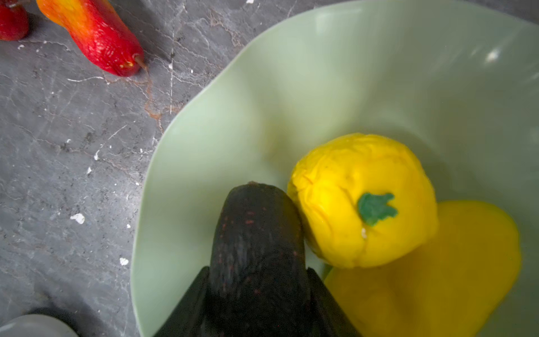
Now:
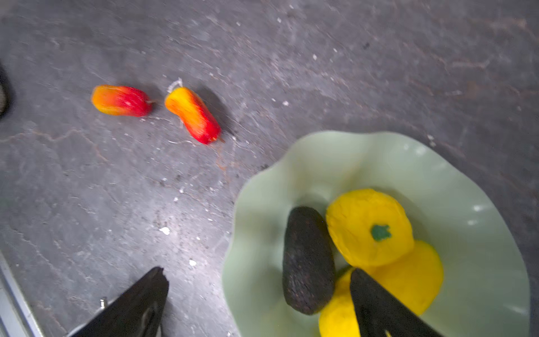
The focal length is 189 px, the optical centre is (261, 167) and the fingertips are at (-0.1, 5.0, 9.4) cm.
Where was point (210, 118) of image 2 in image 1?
[112, 23]
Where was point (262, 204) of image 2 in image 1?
[203, 164]
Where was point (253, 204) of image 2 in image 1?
[186, 163]
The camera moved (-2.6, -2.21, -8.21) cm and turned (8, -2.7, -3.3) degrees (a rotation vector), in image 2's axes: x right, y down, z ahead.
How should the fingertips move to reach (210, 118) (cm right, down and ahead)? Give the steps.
In image 1: (112, 23)
Lens distortion: small
With the camera's turn undone = (112, 23) rotated by (-8, 2.7, 3.3) degrees = (145, 58)
Shift in x = 145 − 210 = -65 px
Pixels from centre = 145 − 261 = -116 px
Depth = (focal length × move right − pixels from centre × move ahead) ÷ shift = (189 × (-2.6) − (-116) × (-8.21)) ÷ (-65) = (-491.4 − 952.36) ÷ (-65) = -1443.76 ÷ (-65) = 22.2 cm
Right of the camera ≈ -6.0 cm
Down from the camera ≈ -5.3 cm
From the fingertips = (right, down, depth) − fingertips = (-6.0, -5.3, 22.2) − (-0.1, 5.0, 9.4) = (-5.9, -10.3, 12.8) cm
Between the fingers? no
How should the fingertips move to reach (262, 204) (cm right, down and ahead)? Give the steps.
In image 1: (203, 164)
Lens distortion: small
With the camera's turn undone = (203, 164) rotated by (-8, 2.7, 3.3) degrees = (212, 187)
Shift in x = 212 − 262 = -50 px
Pixels from centre = 212 − 261 = -49 px
Depth = (focal length × move right − pixels from centre × move ahead) ÷ shift = (189 × (-2.6) − (-49) × (-8.21)) ÷ (-50) = (-491.4 − 402.29) ÷ (-50) = -893.69 ÷ (-50) = 17.9 cm
Right of the camera ≈ 0.1 cm
Down from the camera ≈ 3.3 cm
From the fingertips = (right, down, depth) − fingertips = (0.1, 3.3, 17.9) − (-0.1, 5.0, 9.4) = (0.2, -1.7, 8.5) cm
Between the fingers? no
